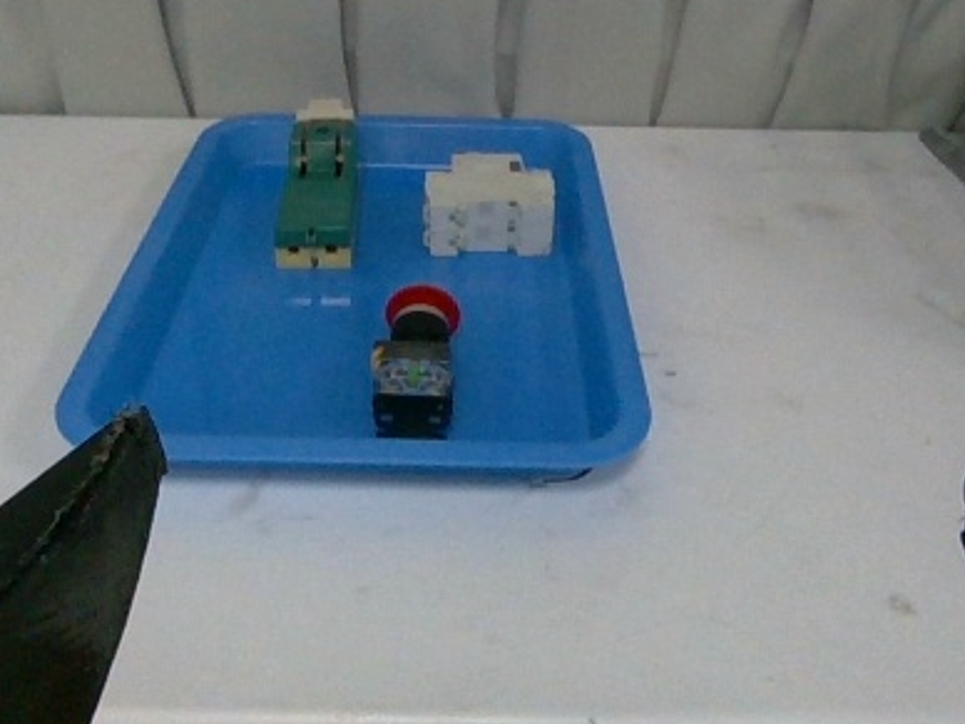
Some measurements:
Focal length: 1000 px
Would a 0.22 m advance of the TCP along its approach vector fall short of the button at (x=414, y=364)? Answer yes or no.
yes
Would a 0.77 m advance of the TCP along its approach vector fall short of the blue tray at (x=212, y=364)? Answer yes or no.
no
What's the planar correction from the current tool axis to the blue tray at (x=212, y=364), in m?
It's 0.133 m to the left and 0.250 m down.
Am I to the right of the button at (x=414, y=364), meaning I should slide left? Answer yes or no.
yes
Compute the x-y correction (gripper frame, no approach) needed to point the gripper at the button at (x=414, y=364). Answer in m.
The sideways and vertical offset from the gripper's axis to the button at (x=414, y=364) is 0.028 m to the left and 0.217 m down.
